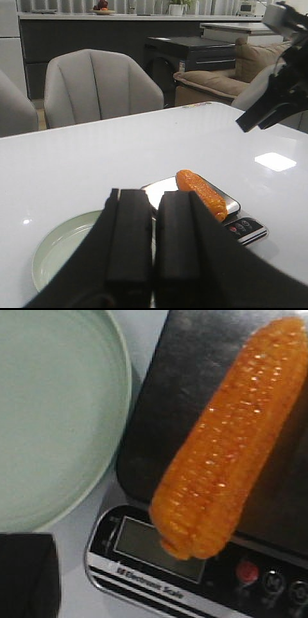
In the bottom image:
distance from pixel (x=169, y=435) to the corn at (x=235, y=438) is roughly 5.9 cm
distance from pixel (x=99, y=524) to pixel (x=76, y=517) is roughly 3.5 cm
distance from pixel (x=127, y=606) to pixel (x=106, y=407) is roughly 12.7 cm
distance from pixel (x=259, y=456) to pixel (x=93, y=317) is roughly 17.2 cm
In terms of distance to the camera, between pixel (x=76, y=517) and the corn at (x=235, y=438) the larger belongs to pixel (x=76, y=517).
